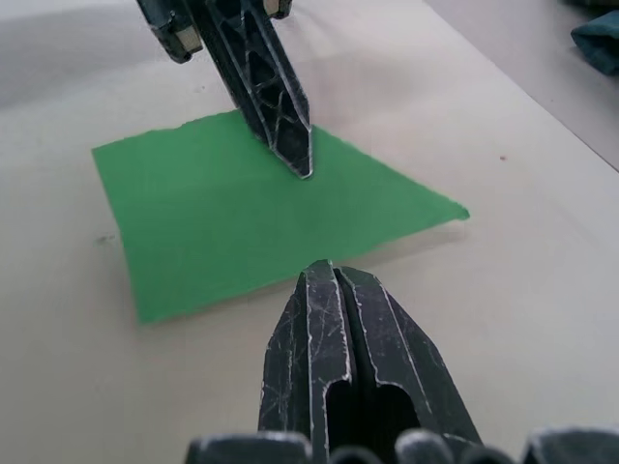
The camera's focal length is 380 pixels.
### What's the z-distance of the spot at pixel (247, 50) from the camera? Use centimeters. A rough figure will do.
15 cm, roughly.

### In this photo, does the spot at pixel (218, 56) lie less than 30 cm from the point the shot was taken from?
Yes

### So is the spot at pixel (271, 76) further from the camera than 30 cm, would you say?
No

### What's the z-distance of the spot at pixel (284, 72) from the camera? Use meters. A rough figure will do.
About 0.15 m from the camera.

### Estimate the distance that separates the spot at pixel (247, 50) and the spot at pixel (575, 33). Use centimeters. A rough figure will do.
I get 28 cm.

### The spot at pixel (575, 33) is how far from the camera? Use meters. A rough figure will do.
Maybe 0.29 m.

